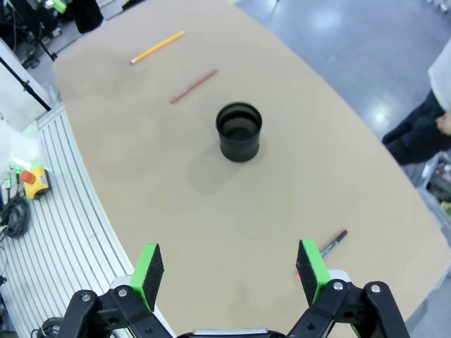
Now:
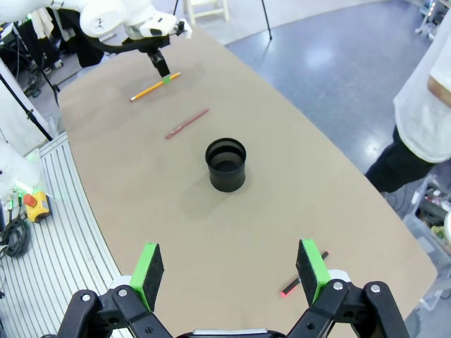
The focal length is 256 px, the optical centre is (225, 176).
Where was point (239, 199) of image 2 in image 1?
[252, 170]
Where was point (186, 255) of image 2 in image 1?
[195, 232]
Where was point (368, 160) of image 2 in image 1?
[380, 128]
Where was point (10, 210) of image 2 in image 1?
[8, 189]
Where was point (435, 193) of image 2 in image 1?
[446, 168]
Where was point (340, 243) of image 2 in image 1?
[359, 220]
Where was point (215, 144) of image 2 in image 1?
[227, 109]
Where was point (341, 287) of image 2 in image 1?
on the gripper
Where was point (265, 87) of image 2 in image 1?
[278, 47]
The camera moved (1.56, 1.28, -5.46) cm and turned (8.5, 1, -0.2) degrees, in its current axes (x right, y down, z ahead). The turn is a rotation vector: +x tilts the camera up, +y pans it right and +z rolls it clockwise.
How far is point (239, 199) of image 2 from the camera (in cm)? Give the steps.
Same point in image 1: (252, 170)
Lens distortion: small
Without the rotation = (252, 170) rotated by (-8.5, -1, 0.2) degrees = (248, 208)
Disparity in x = 248 − 239 = 9 px, too small to triangulate
Estimated depth ≈ 57.3 cm
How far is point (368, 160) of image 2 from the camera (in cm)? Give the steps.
Same point in image 1: (380, 128)
Lens distortion: too large to triangulate
Estimated depth ≈ 166.1 cm
